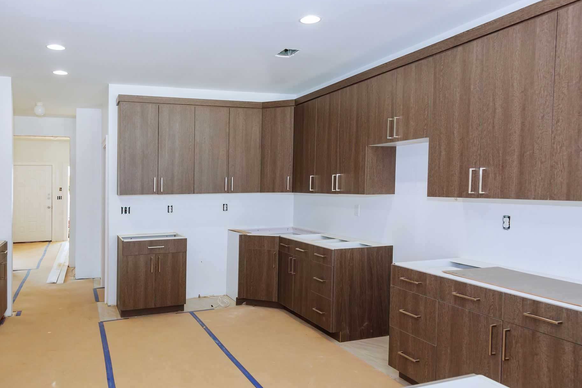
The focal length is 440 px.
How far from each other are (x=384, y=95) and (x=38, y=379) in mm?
3470

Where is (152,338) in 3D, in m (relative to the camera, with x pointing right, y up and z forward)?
(-1.30, -1.36, 4.13)

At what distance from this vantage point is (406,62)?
3.42 m

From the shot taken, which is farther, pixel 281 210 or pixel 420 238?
pixel 281 210

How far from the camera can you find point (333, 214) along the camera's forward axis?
5112mm

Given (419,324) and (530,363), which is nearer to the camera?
(530,363)

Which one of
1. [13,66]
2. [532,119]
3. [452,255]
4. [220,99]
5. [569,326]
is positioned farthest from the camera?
[220,99]

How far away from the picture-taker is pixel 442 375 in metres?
2.78

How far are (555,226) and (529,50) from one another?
3.51 feet

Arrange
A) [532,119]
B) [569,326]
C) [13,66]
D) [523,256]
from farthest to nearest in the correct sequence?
[13,66], [523,256], [532,119], [569,326]

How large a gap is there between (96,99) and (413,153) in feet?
14.4

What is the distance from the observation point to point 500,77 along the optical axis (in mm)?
2651

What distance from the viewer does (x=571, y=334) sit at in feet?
6.68

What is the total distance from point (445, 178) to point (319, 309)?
187cm

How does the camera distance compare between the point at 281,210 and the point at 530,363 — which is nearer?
the point at 530,363

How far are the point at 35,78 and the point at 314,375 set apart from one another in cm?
425

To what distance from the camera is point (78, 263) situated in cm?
675

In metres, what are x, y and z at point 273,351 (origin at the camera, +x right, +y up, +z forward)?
(-0.15, -1.37, 3.84)

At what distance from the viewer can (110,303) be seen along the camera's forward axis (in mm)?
5249

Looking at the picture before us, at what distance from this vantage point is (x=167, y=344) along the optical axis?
3.98m

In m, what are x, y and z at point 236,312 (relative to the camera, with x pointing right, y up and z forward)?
(-0.61, -1.34, 4.96)

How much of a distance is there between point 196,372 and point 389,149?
253cm

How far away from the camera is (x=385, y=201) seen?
14.0ft
